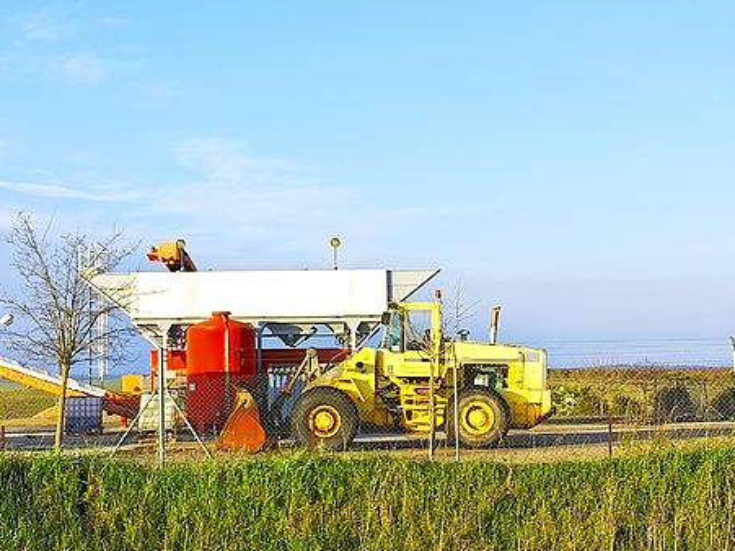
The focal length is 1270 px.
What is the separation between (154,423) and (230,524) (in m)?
16.9

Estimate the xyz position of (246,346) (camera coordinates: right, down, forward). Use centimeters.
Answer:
(-268, 158, 2800)

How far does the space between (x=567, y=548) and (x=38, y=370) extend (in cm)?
3731

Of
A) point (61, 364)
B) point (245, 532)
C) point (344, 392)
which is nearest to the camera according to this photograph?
point (245, 532)

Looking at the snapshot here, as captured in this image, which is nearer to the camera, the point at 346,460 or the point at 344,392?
the point at 346,460

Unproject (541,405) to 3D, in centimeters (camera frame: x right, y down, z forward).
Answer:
(350, 263, 2602)

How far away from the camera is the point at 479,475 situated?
10585 mm

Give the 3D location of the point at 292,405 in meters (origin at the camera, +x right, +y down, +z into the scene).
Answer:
(-1.49, 2.57, 25.05)

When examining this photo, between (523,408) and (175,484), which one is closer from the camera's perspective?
(175,484)

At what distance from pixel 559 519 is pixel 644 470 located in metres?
0.90

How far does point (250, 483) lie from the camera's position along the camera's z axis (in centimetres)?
1040

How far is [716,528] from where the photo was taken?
34.7 feet

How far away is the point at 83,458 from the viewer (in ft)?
34.9

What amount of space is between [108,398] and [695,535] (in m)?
27.6

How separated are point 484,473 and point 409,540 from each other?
882 millimetres

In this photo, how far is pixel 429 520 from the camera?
1033 centimetres

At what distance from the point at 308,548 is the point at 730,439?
4.23 m

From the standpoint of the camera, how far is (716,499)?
10709 mm

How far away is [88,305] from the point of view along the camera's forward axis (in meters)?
33.3

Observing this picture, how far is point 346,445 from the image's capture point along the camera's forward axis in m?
23.6

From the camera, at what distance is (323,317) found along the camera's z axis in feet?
94.8

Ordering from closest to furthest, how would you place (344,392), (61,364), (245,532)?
(245,532) < (344,392) < (61,364)
